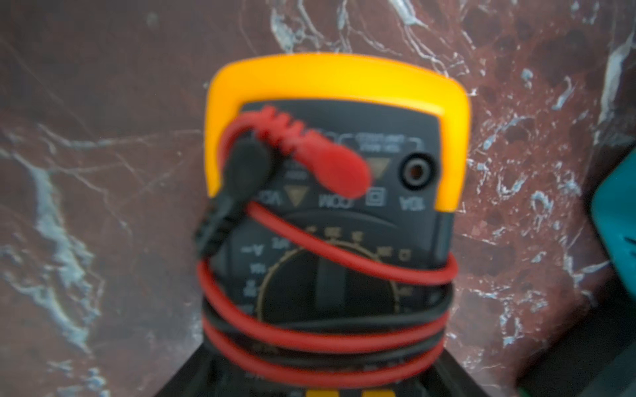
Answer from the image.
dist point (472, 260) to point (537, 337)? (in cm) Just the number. 7.6
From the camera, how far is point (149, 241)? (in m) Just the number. 0.087
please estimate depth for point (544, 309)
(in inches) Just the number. 5.3
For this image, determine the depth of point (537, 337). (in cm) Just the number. 13.8
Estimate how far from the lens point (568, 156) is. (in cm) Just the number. 12.1
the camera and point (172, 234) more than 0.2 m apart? no
